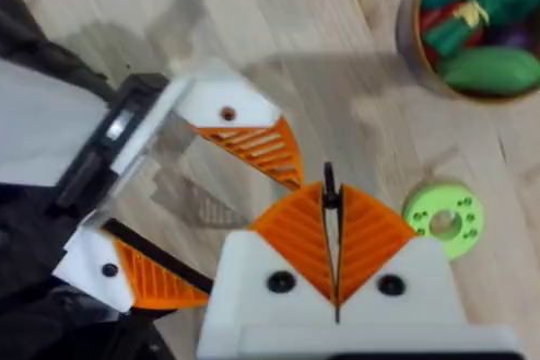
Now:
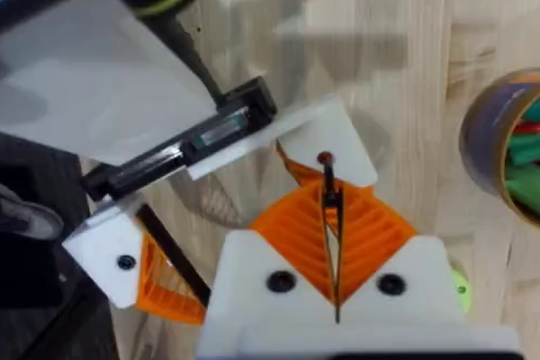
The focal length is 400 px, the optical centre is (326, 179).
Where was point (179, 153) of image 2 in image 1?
[99, 157]
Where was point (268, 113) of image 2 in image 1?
[153, 93]
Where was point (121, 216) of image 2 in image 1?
[88, 232]
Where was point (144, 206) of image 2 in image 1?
[111, 219]
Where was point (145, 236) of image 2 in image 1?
[118, 244]
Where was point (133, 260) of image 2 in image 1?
[115, 267]
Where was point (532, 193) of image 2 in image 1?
[474, 76]
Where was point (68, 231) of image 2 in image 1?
hidden
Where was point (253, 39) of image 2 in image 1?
[176, 54]
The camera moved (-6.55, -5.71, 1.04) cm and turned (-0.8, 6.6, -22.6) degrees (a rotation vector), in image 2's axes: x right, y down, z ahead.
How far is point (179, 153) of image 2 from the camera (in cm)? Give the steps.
Same point in image 1: (99, 157)
Lens distortion: small
Corrected for the turn = (99, 157) rotated by (0.8, -6.6, 22.6) degrees = (64, 48)
Disparity in x = 64 − 179 = -115 px
Pixels from centre = 64 − 326 = -262 px
Depth = (focal length × move right − pixels from centre × move ahead) ÷ disparity = (400 × (-6.55) − (-262) × 1.04) ÷ (-115) = (-2620 − (-272.48)) ÷ (-115) = -2347.52 ÷ (-115) = 20.4 cm
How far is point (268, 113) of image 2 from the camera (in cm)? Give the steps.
Same point in image 1: (153, 93)
Lens distortion: small
Corrected for the turn = (153, 93) rotated by (0.8, -6.6, 22.6) degrees = (147, 10)
Disparity in x = 147 − 268 = -121 px
Pixels from centre = 147 − 326 = -179 px
Depth = (focal length × move right − pixels from centre × move ahead) ÷ disparity = (400 × (-6.55) − (-179) × 1.04) ÷ (-121) = (-2620 − (-186.16)) ÷ (-121) = -2433.84 ÷ (-121) = 20.1 cm
